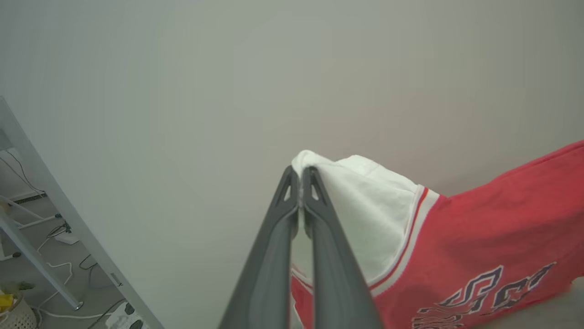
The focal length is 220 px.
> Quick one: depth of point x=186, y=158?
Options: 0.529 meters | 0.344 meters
0.344 meters
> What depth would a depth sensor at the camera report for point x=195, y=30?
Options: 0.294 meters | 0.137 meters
0.294 meters
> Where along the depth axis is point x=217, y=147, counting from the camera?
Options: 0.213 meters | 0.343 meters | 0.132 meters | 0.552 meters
0.343 meters
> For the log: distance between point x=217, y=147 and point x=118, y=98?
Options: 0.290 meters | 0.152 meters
0.152 meters
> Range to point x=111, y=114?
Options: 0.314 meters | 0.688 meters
0.314 meters
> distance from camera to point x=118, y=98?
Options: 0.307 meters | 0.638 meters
0.307 meters
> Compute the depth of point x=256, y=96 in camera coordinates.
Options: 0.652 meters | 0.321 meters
0.321 meters
